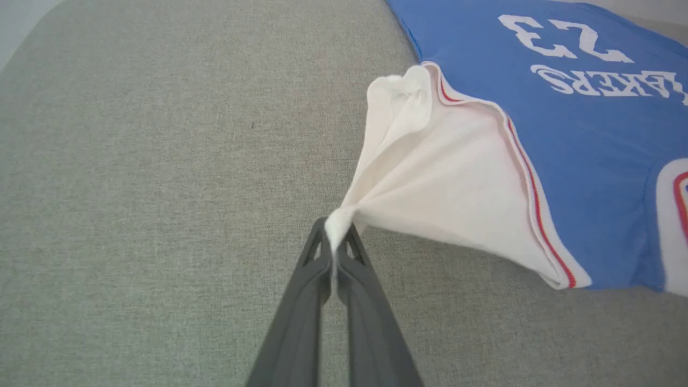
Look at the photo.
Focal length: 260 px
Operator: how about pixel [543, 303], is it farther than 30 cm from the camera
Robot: Nope.
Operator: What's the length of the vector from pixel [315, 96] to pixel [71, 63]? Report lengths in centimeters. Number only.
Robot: 22.0
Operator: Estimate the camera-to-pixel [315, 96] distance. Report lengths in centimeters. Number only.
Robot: 19.9
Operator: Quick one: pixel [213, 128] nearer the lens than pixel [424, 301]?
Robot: Nope.
